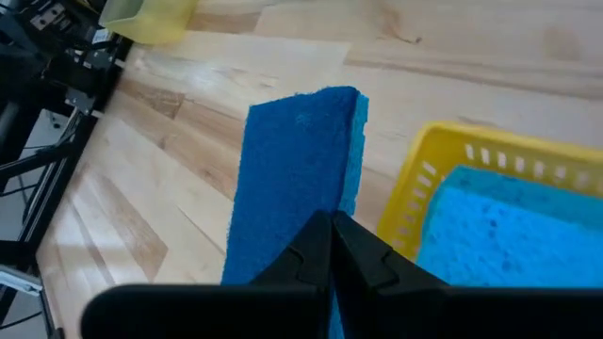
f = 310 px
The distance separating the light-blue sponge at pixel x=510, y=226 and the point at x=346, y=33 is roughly 0.224 meters.
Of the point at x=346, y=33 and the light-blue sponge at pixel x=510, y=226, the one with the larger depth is the point at x=346, y=33.
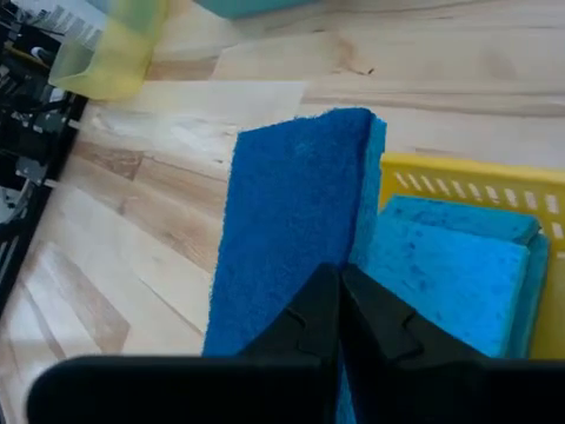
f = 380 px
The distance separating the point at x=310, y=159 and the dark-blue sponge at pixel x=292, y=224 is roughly 0.021 meters.
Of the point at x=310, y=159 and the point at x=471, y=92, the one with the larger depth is the point at x=471, y=92.
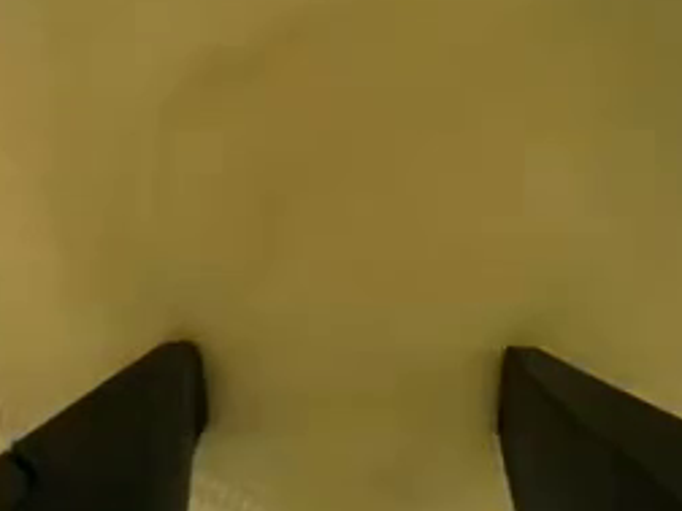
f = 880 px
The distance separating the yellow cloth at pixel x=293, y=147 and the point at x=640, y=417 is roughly 0.044 meters.
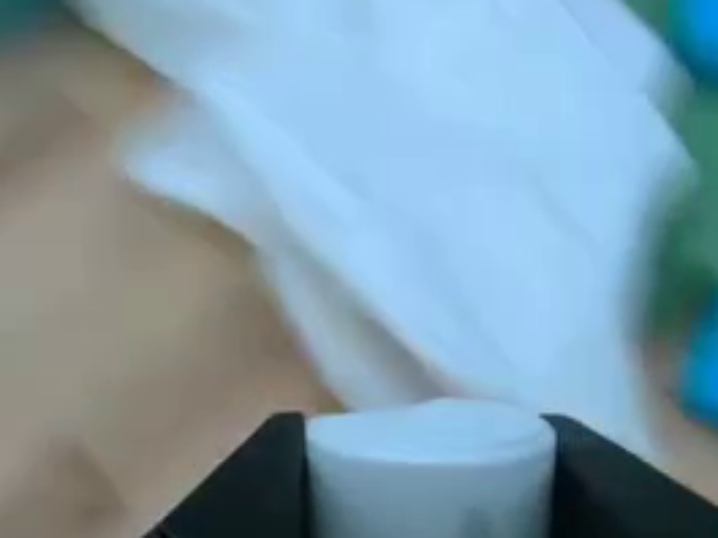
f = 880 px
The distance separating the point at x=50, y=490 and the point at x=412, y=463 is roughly 0.203 meters.
